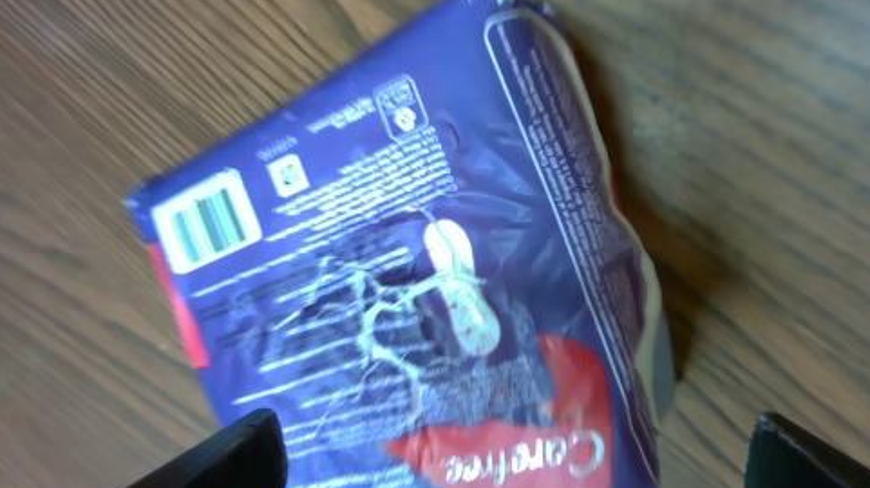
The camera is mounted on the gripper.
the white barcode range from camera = 14.7 centimeters
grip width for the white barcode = 1.9 centimeters
